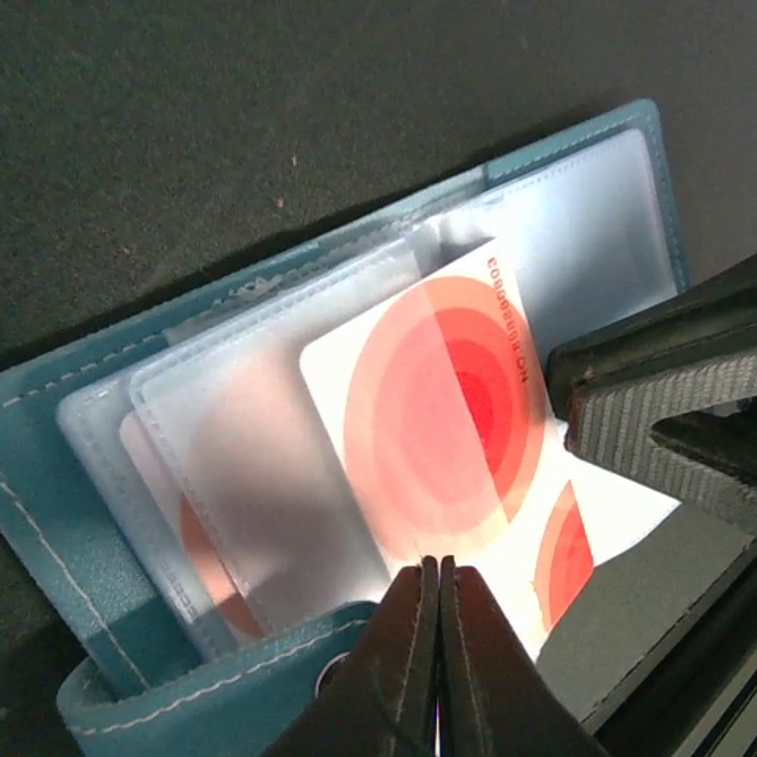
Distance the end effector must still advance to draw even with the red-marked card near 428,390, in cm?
2.7 cm
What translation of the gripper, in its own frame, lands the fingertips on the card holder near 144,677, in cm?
4.3 cm to the left, then 0.7 cm down, then 1.0 cm back
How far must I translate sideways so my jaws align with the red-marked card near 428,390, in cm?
0.2 cm to the left
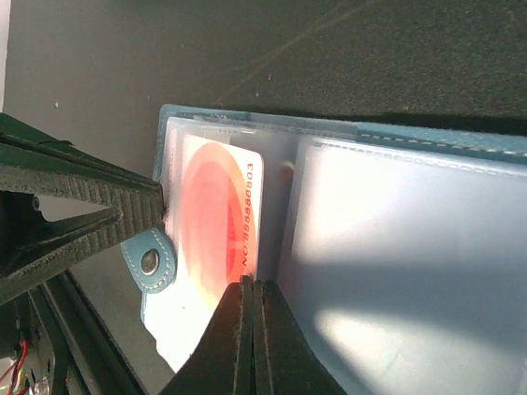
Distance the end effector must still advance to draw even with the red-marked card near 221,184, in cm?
2.7 cm
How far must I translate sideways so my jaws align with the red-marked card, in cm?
0.9 cm to the left
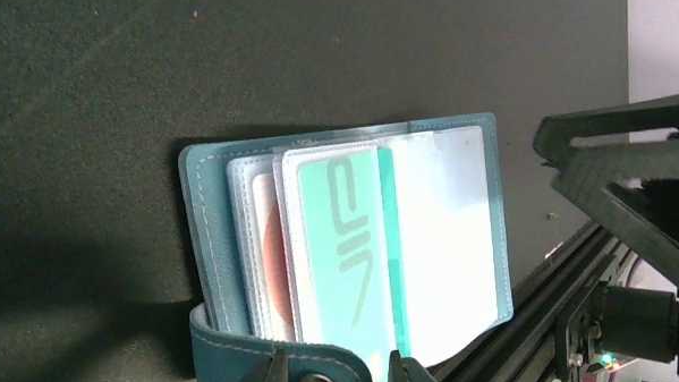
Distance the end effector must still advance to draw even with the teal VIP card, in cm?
5.7 cm
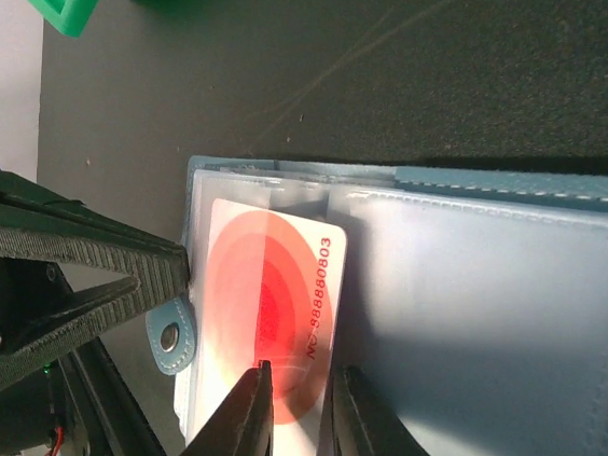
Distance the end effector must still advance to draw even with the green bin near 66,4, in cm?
15.3 cm
